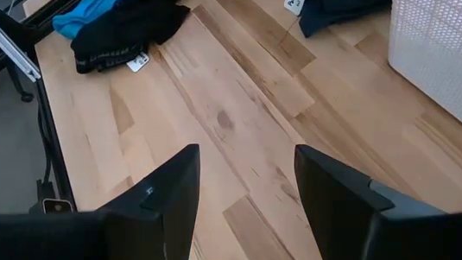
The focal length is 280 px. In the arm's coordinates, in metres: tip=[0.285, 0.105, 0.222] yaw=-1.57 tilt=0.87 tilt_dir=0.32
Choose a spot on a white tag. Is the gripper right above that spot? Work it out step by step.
White tag: pixel (137, 61)
Spot straight below the gripper: (311, 215)
Gap right in the picture ~ -0.264 m
Gap up in the picture ~ 0.262 m
Picture right, in the arm's axes = (cos(yaw), sin(yaw)) = (cos(-1.57), sin(-1.57)) = (0.001, -1.000)
Picture up, in the arm's axes = (-sin(yaw), cos(yaw)) = (1.000, 0.001)
Move = gap right * picture right + gap up * picture up = -0.264 * (0.001, -1.000) + 0.262 * (1.000, 0.001) = (0.262, 0.264) m
Goal = tip + move = (0.285, 0.105) + (0.262, 0.264) = (0.547, 0.369) m
Distance to move = sqrt(0.262**2 + 0.264**2) = 0.372 m
Lined up (within 0.02 m)? 0.372 >= 0.02, so no
